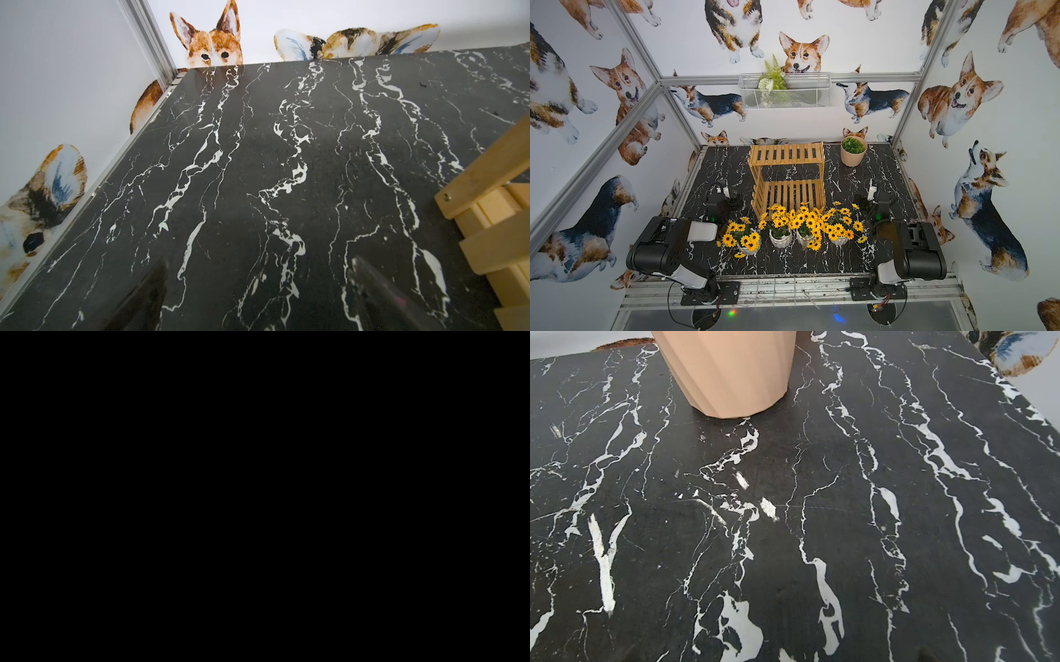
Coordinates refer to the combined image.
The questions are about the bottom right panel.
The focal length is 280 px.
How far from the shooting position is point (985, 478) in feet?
0.71

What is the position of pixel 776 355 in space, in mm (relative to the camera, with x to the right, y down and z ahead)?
(-16, -108, 233)

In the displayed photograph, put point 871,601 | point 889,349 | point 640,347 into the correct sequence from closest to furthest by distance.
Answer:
point 871,601
point 889,349
point 640,347

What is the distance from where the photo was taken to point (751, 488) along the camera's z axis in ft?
0.72

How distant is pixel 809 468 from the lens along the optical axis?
0.23 m

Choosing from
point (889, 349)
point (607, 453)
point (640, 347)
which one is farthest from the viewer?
point (640, 347)

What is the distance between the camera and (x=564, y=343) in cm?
38.7

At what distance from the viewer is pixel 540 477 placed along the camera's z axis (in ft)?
0.77

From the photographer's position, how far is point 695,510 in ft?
0.68

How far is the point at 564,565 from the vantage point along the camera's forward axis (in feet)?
0.61

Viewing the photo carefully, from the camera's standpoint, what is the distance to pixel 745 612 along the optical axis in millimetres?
165

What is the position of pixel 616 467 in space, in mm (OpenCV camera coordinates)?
(-155, -23, 237)

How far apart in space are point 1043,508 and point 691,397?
0.28 metres

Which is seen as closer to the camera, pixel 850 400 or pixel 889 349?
pixel 850 400

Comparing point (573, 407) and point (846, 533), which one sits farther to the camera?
point (573, 407)

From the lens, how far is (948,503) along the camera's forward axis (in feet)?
0.67

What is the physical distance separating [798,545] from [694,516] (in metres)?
0.08

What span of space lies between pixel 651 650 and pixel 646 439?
176mm

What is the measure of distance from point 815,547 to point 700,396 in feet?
0.53

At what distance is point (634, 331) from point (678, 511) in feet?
1.07

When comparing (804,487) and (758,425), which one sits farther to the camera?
(758,425)

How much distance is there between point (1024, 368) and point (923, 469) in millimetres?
224

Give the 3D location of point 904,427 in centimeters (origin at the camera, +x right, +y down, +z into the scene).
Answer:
(9.4, -5.5, 25.1)
